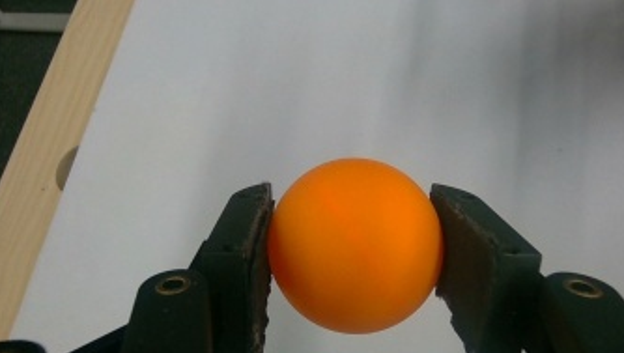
Prompt: In this picture, how far from the camera is the spot at (241, 137)?
Response: 32.3 centimetres

Prompt: In this picture, how far from the camera is the orange ball at (354, 245)?
Response: 7.1 centimetres

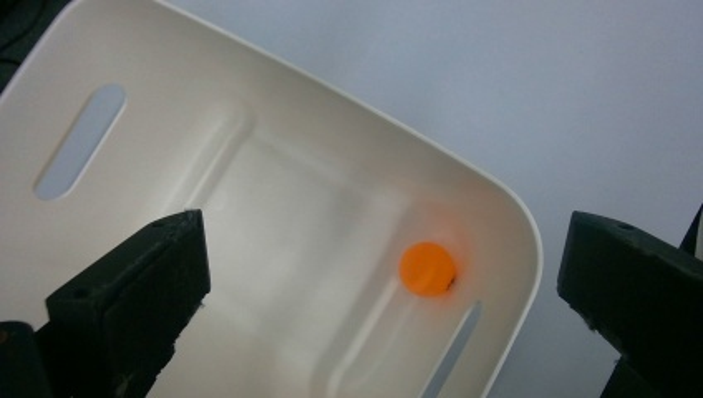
Prompt: In this picture, how far from the camera is the small orange disc at (428, 267)?
Response: 26.7 centimetres

Prompt: In this picture, how far from the camera is the spot at (392, 339)?
Response: 28.1 centimetres

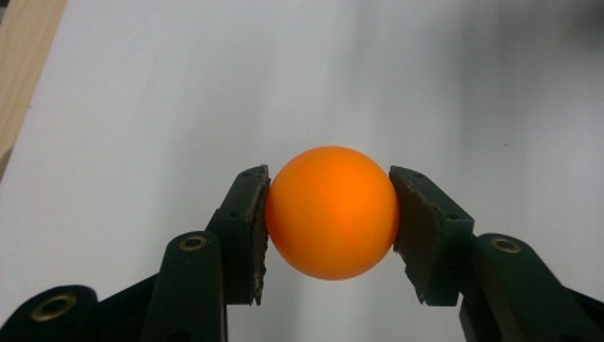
Prompt: In this picture, how far from the camera is the orange ball at (332, 213)?
Response: 6.9 centimetres

Prompt: In this picture, how far from the camera is the spot at (513, 218)?
Response: 19.3 centimetres

